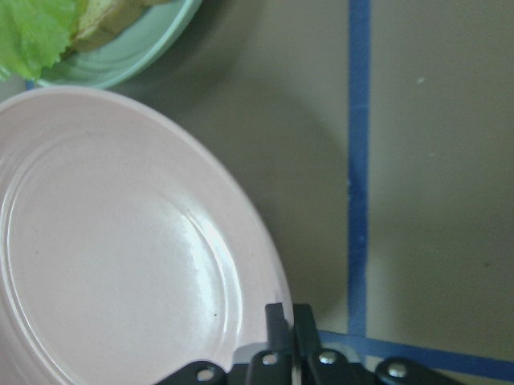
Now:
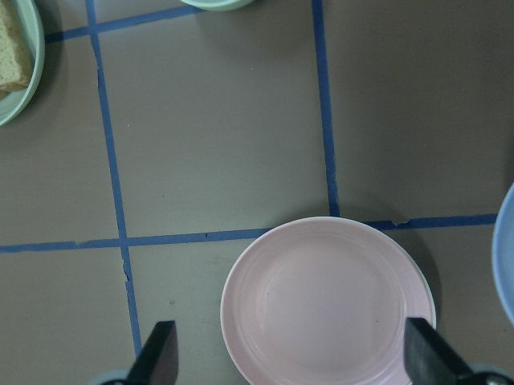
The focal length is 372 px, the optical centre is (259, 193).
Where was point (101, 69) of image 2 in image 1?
out of view
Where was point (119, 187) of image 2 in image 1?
[368, 225]
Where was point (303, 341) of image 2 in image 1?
out of view
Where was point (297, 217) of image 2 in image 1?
out of view
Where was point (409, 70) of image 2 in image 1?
out of view
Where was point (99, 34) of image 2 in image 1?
out of view
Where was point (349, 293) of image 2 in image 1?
out of view
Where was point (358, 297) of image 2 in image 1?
out of view
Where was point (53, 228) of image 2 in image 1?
hidden
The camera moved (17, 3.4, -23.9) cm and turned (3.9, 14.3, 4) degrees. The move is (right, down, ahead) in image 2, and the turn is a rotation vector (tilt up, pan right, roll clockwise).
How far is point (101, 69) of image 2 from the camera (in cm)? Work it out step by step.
In image 1: out of view, so can't triangulate
Estimated depth ~ 41.8 cm
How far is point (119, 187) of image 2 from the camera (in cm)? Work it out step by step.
In image 1: (368, 225)
Lens distortion: small
Without the rotation = (368, 225) rotated by (-3.9, -14.3, -4) degrees = (275, 245)
Shift in x = 275 - 119 = 156 px
Pixels from centre = 275 - 259 = 16 px
Depth = (focal length * move right - pixels from centre * move ahead) / shift = (372 * 17 - 16 * (-23.9)) / 156 = (6324 - (-382.4)) / 156 = 6706.4 / 156 = 43.0 cm
